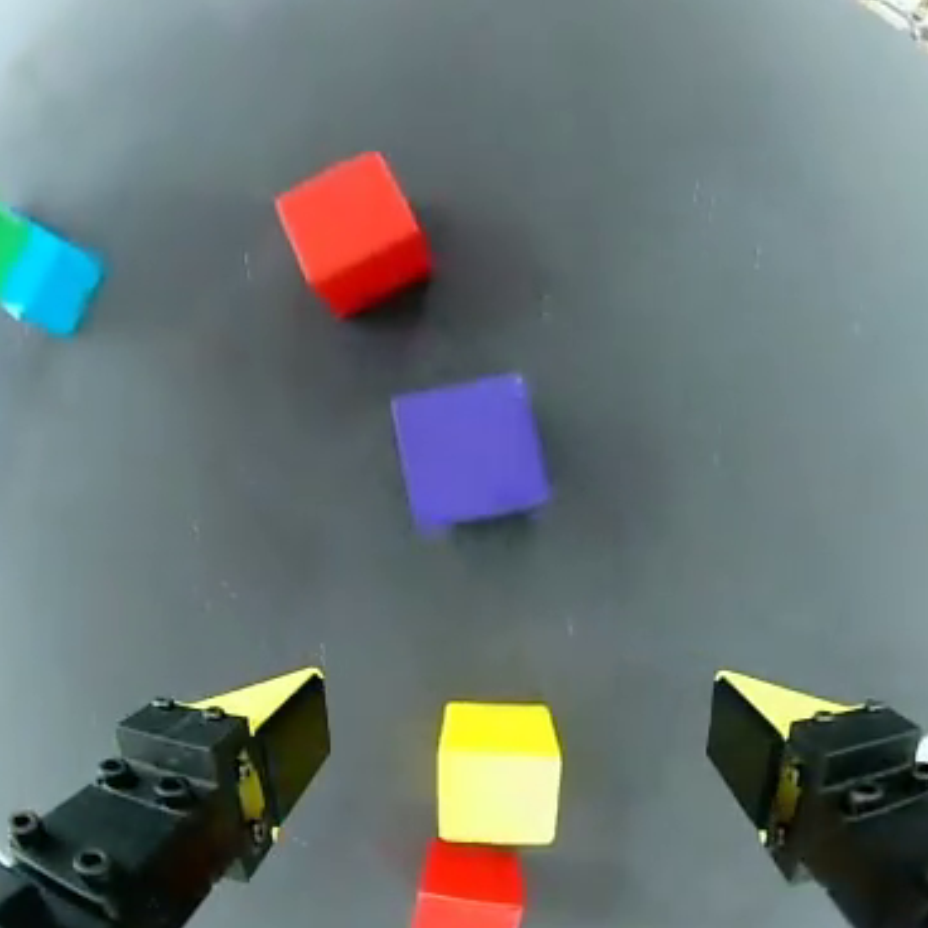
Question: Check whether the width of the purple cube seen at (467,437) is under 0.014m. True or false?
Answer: false

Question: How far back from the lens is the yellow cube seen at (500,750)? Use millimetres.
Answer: It's roughly 119mm from the lens.

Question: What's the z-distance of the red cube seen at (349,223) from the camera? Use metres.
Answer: 0.118m from the camera.

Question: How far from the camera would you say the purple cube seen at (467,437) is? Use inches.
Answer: It's roughly 4.6in from the lens.

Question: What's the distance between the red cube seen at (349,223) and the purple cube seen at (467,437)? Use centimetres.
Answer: About 6.4cm, straight-line.

